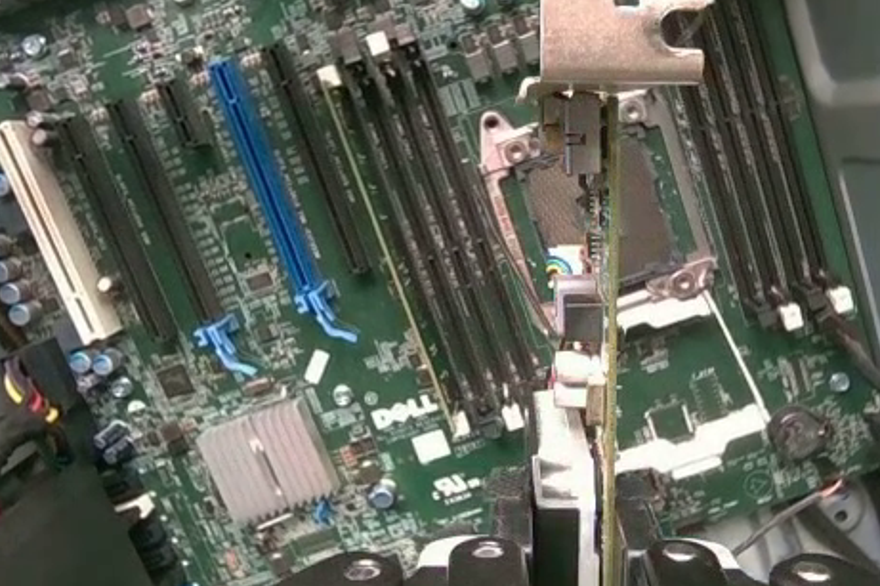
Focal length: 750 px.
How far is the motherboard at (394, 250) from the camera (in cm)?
29.3
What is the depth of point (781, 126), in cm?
29.0
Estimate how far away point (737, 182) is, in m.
0.294
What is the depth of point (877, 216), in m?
0.273
